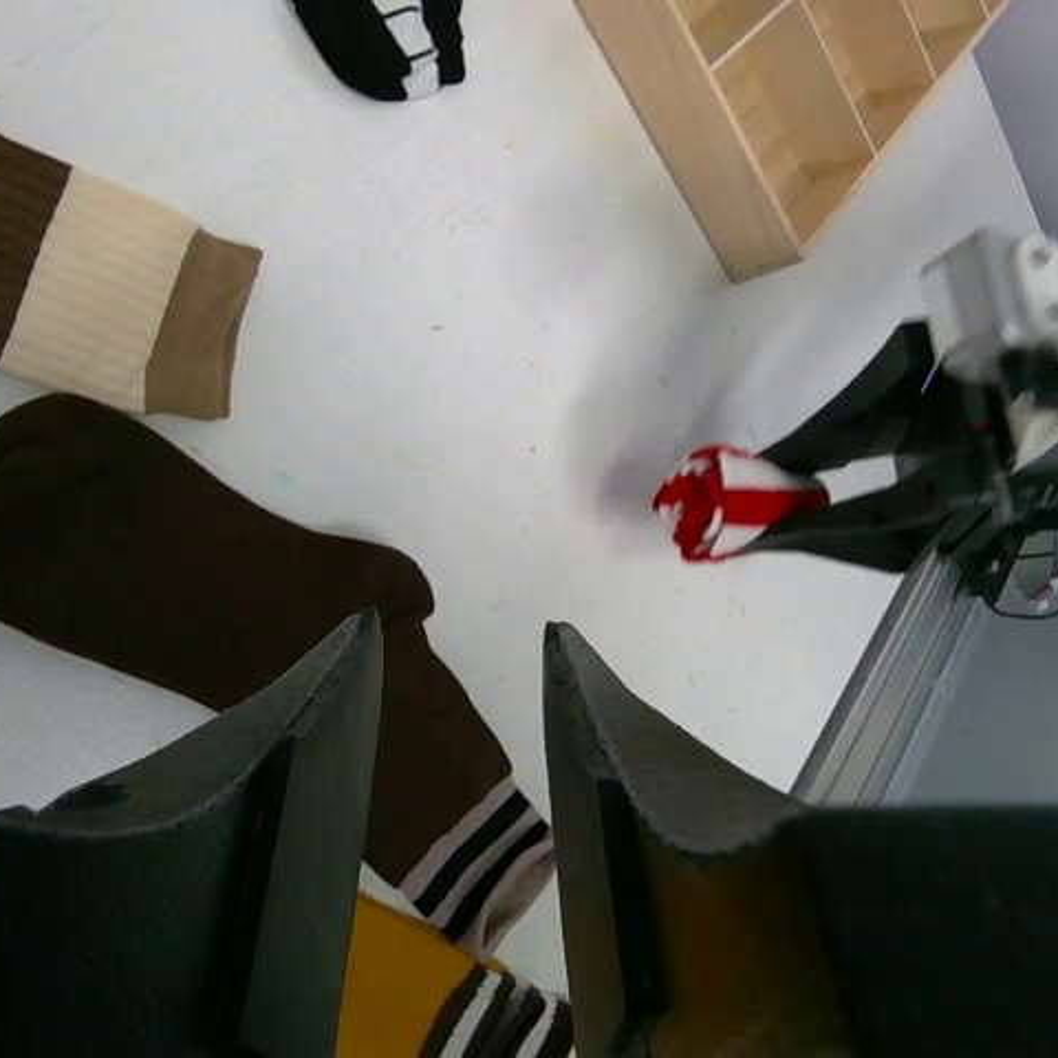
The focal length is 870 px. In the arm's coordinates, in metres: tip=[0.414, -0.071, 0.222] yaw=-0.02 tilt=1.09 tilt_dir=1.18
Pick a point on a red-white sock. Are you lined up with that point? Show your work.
Red-white sock: pixel (726, 494)
Spot straight below the gripper: (171, 622)
Offset right in the image ≈ 0.205 m
Offset up in the image ≈ 0.056 m
Image right, in the arm's axes = (cos(yaw), sin(yaw)) = (cos(-0.02), sin(-0.02)) = (1.000, -0.020)
Image up, in the arm's axes = (-sin(yaw), cos(yaw)) = (0.020, 1.000)
Move = offset right · image right + offset up · image up = 0.205 · (1.000, -0.020) + 0.056 · (0.020, 1.000) = (0.206, 0.052) m
Goal = tip + move = (0.414, -0.071) + (0.206, 0.052) = (0.620, -0.019) m
Length of the move = √(0.206² + 0.052²) = 0.212 m
Lined up (within 0.02 m)? 0.212 ≥ 0.02, so no
